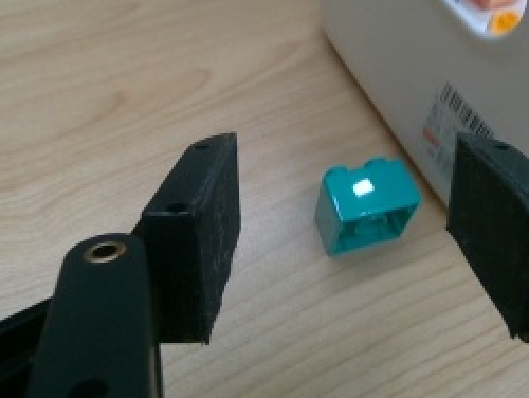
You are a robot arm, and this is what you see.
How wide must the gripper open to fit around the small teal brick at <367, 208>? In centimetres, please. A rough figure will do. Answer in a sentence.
The real width of the small teal brick at <367, 208> is roughly 4 cm.
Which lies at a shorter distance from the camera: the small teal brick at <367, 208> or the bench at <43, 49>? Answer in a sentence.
Comparing the small teal brick at <367, 208> with the bench at <43, 49>, the nearer to the camera is the small teal brick.
